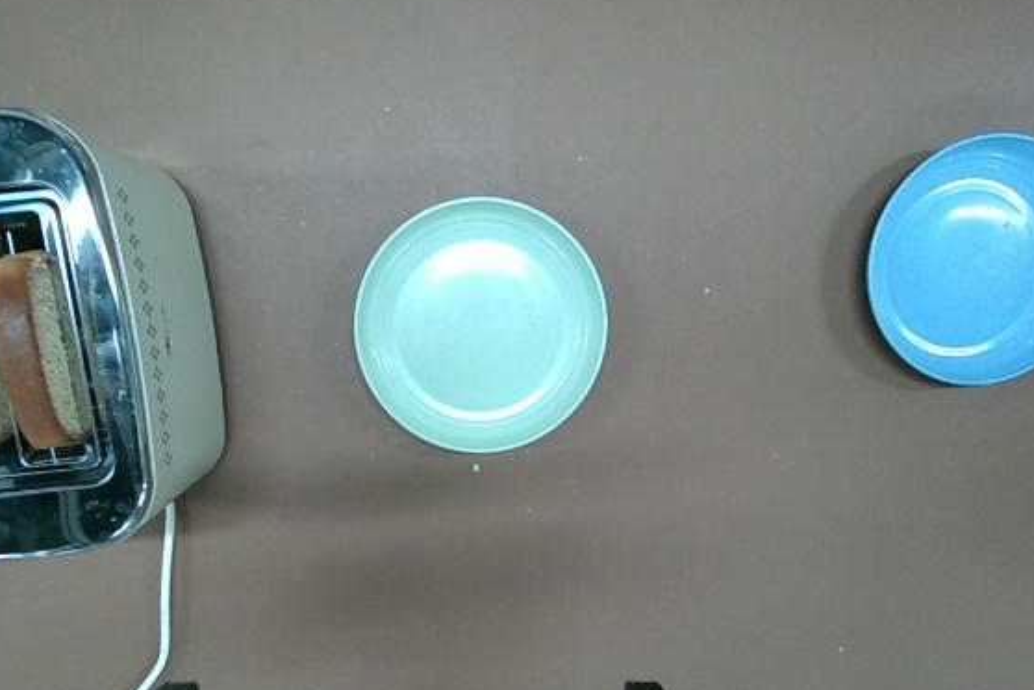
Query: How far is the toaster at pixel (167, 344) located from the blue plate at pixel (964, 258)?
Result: 0.621 metres.
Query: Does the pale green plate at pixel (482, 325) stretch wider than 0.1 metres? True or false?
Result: True.
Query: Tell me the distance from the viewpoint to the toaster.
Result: 0.456 metres.
